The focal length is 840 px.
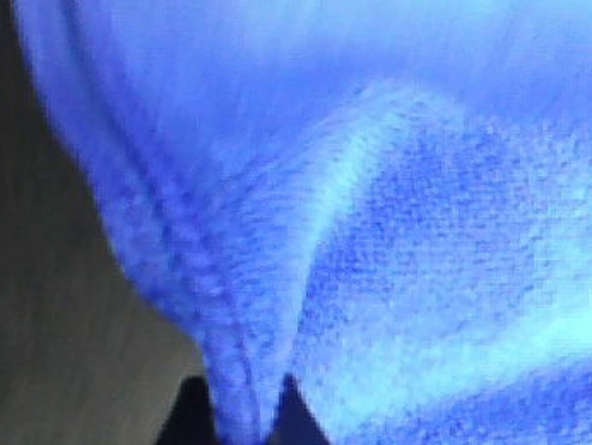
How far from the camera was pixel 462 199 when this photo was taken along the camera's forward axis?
0.17m

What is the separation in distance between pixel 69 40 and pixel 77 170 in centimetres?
2.5

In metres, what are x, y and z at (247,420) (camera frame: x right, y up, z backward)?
(-0.006, -0.024, -0.101)

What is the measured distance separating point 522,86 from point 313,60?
1.73 inches

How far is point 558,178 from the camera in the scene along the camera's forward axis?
175 mm

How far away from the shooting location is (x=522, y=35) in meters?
0.16

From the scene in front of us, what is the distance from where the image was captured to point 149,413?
0.550ft

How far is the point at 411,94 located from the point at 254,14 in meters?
0.04

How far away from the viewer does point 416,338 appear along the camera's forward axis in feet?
0.56

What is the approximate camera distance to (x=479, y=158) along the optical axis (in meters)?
0.17

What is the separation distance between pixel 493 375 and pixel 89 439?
8.3 centimetres

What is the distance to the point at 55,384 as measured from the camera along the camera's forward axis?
158 mm

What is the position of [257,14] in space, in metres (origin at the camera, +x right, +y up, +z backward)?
(-0.007, 0.035, -0.143)

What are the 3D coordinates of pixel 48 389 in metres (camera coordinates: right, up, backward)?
(-0.047, -0.032, -0.158)

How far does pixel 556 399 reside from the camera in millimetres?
186

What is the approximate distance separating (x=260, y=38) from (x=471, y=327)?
0.241ft

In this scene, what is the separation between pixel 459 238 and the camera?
0.17 metres

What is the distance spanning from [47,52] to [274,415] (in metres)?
0.07
